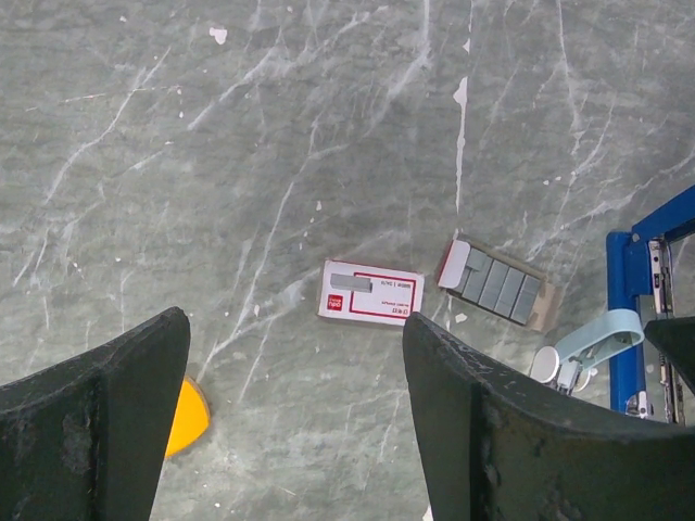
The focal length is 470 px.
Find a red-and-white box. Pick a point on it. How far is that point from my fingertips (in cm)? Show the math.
Where the fingertips would meet: at (294, 318), depth ≈ 14.9 cm
Red-and-white box: at (370, 293), depth ≈ 31.2 cm
Forward = object depth - fingertip depth = 31.2 - 14.9 = 16.3 cm
Right of the fingertips ≈ 4.4 cm
Down from the fingertips ≈ 0.3 cm
Distance = sqrt(forward^2 + right^2 + down^2) = sqrt(16.3^2 + 4.4^2 + 0.3^2) = 16.9 cm
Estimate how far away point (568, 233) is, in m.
0.351
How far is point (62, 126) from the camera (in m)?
0.304
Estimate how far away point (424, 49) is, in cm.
34.1
